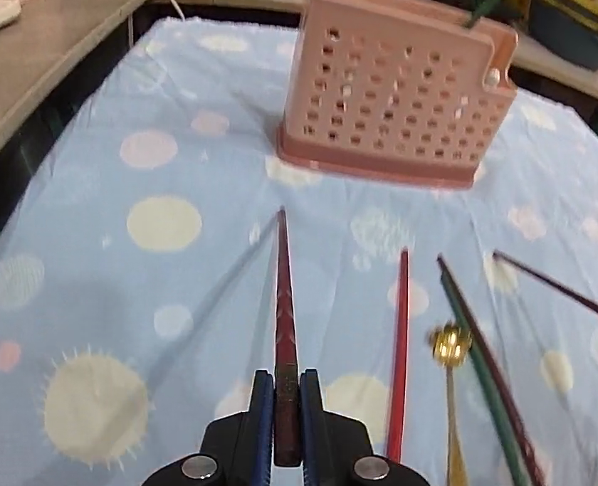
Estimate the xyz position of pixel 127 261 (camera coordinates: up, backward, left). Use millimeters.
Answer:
(-11, -268, 111)

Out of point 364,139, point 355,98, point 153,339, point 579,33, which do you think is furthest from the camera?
point 579,33

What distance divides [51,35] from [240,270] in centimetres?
37.9

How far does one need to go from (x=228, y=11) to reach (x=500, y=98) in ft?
1.668

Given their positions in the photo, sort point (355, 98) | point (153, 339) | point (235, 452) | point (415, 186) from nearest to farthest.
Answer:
point (235, 452) → point (153, 339) → point (355, 98) → point (415, 186)

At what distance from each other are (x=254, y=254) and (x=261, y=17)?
0.534m

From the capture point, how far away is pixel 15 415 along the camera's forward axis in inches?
7.41

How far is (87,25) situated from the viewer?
42.9cm

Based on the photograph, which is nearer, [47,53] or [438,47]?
[438,47]

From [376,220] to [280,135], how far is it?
11.5 centimetres

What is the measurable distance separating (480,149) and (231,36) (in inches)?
13.65

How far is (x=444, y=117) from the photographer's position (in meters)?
0.325

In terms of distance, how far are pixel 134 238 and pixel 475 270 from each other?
0.249 meters

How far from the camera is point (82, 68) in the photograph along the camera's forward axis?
427 mm

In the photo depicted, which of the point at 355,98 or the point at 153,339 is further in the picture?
the point at 355,98

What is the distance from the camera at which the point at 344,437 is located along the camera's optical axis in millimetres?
89

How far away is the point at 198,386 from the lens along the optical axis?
22.3 cm

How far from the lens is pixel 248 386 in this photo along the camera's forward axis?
0.229 meters

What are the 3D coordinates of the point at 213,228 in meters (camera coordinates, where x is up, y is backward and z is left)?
(0.011, -0.299, 0.059)

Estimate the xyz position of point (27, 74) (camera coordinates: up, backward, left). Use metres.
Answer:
(0.166, -0.339, 0.258)

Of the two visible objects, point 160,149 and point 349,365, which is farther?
point 160,149

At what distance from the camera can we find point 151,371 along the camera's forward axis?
0.223 meters

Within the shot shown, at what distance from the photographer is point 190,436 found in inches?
8.02
